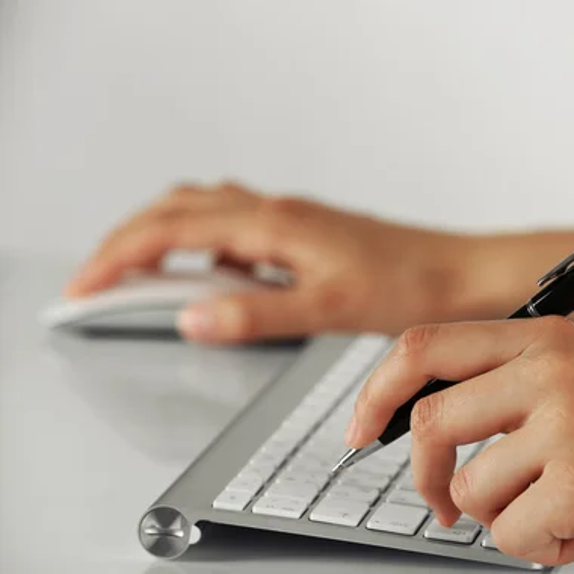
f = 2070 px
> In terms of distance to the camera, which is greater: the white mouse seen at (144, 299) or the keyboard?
The white mouse.
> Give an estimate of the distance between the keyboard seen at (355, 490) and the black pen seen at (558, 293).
9.1 cm.
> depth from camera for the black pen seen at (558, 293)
65.4 cm.
